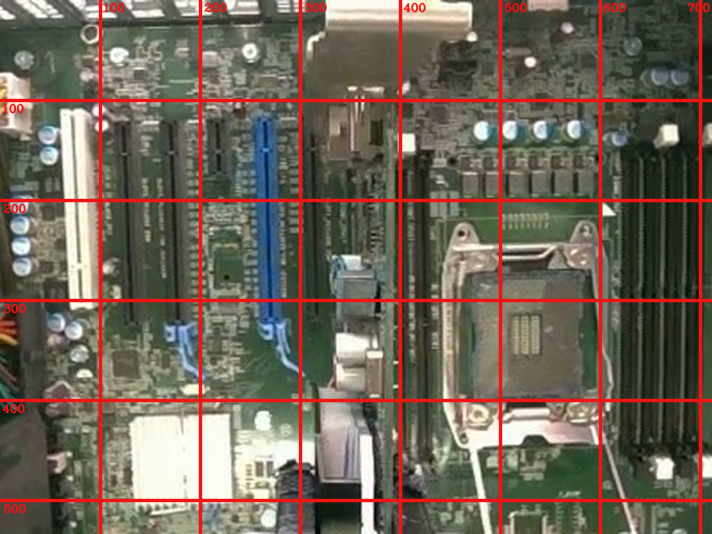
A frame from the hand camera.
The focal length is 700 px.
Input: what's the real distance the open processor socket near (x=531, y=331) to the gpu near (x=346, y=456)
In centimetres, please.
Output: 20.2 cm
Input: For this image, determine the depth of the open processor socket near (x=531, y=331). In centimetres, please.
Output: 32.5 cm
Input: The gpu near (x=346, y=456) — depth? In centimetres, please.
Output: 13.9 cm
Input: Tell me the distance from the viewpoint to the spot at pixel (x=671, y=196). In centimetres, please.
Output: 32.3 cm
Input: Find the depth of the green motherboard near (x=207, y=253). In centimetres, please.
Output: 31.2 cm
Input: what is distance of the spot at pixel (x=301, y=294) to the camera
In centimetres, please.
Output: 31.6 cm
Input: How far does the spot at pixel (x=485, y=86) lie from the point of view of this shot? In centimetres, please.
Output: 31.7 cm
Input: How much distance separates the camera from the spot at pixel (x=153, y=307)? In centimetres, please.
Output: 31.2 cm
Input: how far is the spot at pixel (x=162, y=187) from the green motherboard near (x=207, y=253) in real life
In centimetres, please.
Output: 3.5 cm
